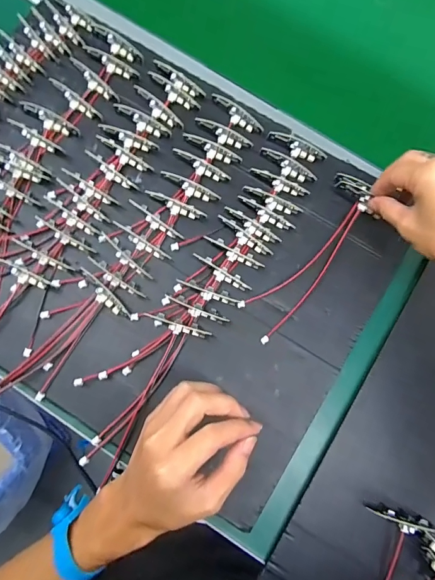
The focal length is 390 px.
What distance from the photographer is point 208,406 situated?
289 millimetres

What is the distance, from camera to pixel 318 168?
41.4 centimetres

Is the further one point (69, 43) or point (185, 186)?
point (69, 43)

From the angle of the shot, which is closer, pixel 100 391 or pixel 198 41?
pixel 100 391

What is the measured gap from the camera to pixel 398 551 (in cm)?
34.3

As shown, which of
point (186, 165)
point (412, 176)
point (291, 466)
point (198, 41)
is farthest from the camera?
point (198, 41)

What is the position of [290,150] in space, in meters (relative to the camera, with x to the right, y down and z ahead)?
(0.077, -0.147, 0.414)

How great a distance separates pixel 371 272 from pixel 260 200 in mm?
134

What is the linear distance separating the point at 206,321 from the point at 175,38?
39.15 inches

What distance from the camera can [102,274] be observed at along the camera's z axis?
383mm

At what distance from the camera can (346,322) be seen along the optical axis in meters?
0.39

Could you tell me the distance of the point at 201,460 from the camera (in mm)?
279

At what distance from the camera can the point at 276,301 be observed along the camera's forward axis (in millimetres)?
388

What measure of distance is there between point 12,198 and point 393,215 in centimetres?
36.2

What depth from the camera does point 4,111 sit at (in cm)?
41.7

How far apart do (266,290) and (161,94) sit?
0.804 feet

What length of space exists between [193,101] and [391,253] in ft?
0.85

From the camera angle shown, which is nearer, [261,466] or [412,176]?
[412,176]

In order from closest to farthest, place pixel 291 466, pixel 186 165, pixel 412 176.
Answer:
pixel 412 176
pixel 291 466
pixel 186 165

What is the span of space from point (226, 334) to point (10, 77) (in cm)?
35.4

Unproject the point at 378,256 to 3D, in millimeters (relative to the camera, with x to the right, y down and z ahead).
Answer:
(163, -34, 400)

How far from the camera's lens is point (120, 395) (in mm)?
370

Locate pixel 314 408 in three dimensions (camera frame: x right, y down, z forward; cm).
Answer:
(9.1, 11.1, 37.0)
